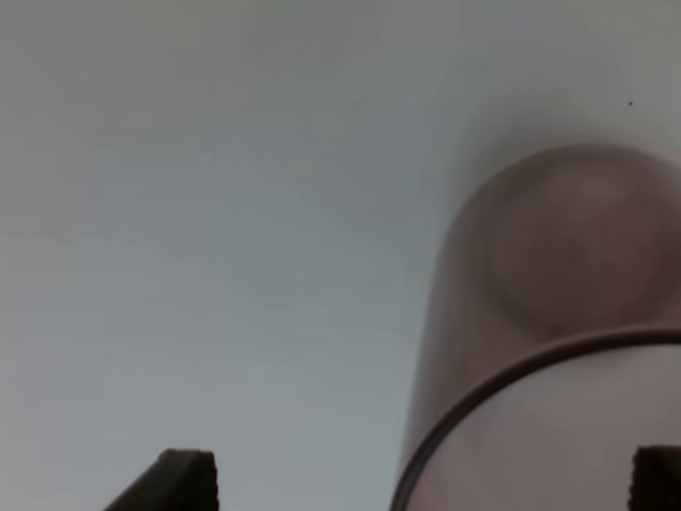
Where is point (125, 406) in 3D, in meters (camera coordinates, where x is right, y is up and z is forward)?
(-0.054, -0.038, 0.235)

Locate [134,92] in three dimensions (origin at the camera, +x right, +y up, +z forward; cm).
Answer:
(-4.4, 3.5, 20.0)

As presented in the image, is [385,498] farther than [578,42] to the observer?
Yes

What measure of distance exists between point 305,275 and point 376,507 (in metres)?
0.07

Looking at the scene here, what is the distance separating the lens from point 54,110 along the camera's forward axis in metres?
0.20

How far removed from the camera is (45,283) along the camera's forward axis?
223 millimetres

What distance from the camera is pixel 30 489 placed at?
9.86 inches

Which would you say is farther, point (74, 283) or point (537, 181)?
point (74, 283)

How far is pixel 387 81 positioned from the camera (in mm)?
192

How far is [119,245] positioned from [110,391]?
0.134 ft

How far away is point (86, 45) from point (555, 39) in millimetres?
98

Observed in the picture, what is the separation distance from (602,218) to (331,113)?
0.203ft

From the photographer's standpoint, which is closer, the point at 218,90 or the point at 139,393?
the point at 218,90

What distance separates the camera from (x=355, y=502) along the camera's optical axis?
240mm

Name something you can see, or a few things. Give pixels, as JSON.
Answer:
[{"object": "tumbler", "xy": [618, 341]}]

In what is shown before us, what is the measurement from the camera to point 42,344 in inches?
9.08

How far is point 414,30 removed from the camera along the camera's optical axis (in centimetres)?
18.7

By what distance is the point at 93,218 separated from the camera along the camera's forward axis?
21.4cm
